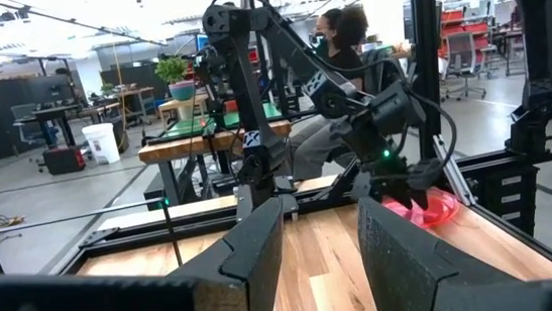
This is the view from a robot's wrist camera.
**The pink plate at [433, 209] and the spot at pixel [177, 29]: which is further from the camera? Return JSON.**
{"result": "spot at pixel [177, 29]"}

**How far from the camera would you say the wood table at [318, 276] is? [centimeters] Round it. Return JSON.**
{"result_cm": 48}

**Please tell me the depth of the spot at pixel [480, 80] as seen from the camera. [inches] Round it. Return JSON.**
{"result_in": 206}

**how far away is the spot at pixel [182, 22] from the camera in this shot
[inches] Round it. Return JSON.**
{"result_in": 191}

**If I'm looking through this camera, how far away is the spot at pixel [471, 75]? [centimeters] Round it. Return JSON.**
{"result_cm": 511}

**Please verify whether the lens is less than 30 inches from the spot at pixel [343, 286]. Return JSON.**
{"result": true}

